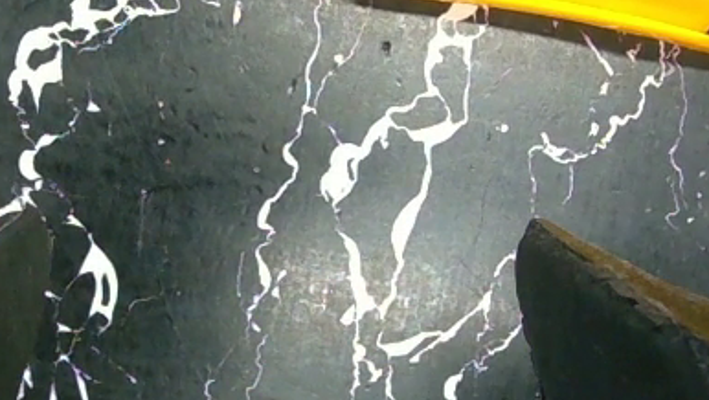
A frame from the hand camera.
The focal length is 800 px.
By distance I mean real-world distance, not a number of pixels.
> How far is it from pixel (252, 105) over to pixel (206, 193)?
Looks like 33 mm.
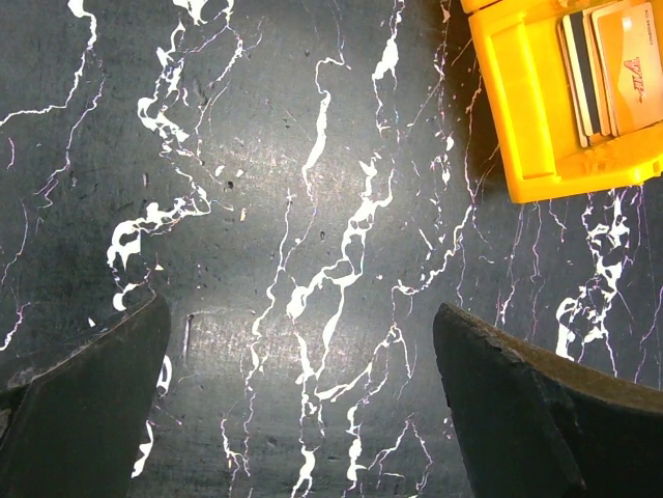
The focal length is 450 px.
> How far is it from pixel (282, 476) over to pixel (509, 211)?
Looks like 239 mm.
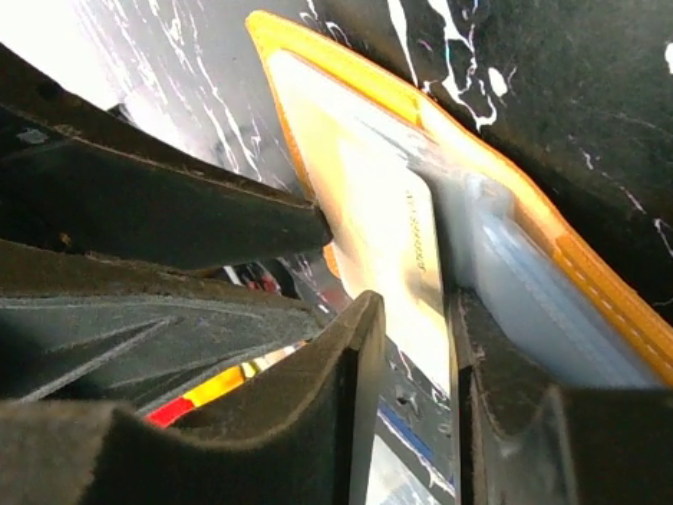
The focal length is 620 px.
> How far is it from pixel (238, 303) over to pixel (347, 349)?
Looks like 57 mm.
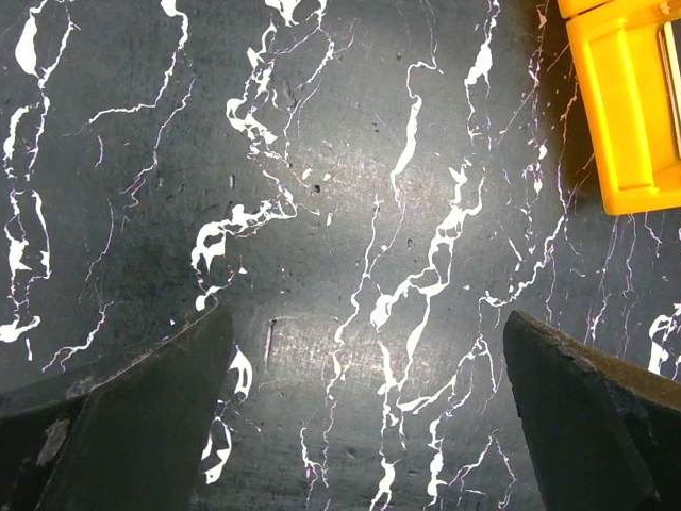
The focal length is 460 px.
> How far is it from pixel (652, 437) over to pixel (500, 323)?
Looks like 238 mm.
